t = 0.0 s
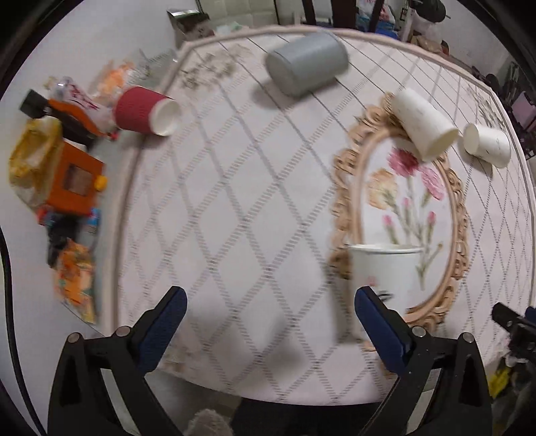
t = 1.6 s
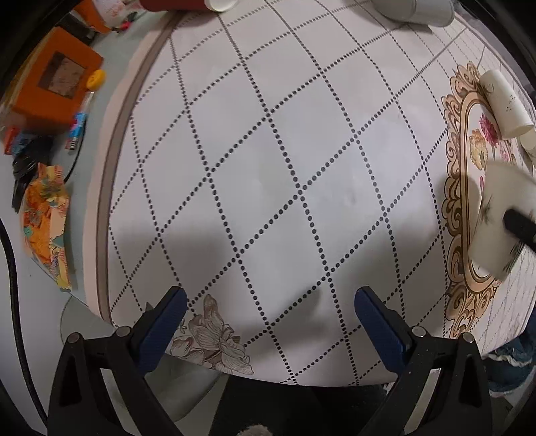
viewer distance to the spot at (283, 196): 130 millimetres.
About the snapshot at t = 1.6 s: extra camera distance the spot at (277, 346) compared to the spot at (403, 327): 73 millimetres.
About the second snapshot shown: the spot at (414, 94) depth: 117 millimetres.
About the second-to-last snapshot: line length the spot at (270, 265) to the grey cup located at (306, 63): 253 millimetres.
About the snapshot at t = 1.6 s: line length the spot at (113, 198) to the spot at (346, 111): 198 millimetres.
